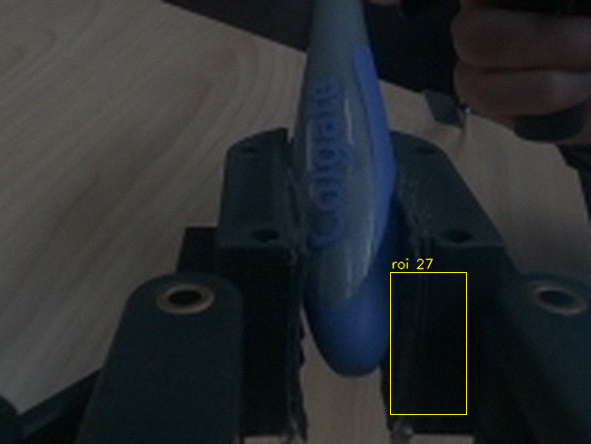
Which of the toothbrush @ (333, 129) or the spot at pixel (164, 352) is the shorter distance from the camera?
The spot at pixel (164, 352)
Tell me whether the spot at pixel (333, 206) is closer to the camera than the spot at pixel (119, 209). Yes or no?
Yes
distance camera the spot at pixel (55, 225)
Around 287mm
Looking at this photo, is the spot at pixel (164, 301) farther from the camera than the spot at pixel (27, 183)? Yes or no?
No
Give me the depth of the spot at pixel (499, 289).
Around 75mm
